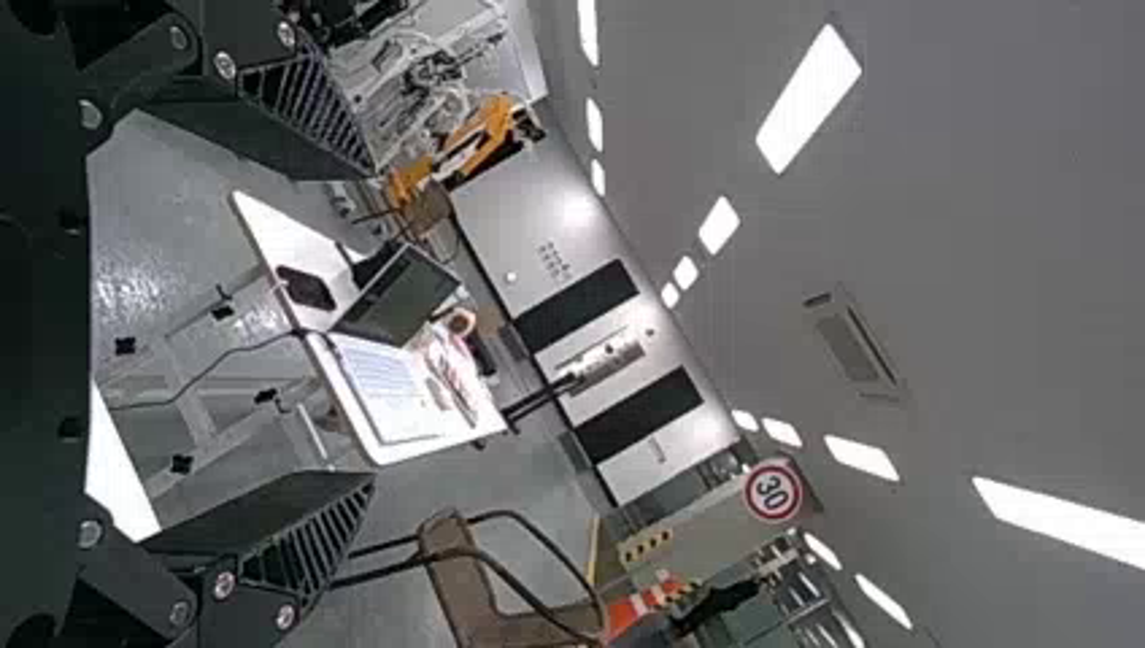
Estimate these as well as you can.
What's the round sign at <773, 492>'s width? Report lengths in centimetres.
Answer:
Just about 47 cm.
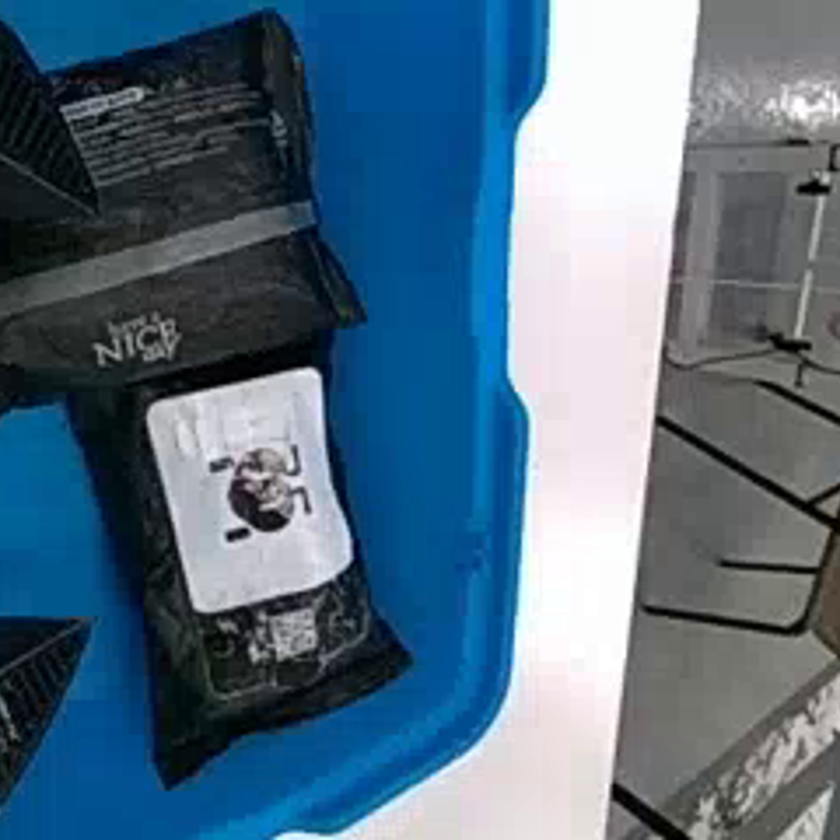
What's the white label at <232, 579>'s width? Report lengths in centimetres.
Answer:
Just about 5 cm.
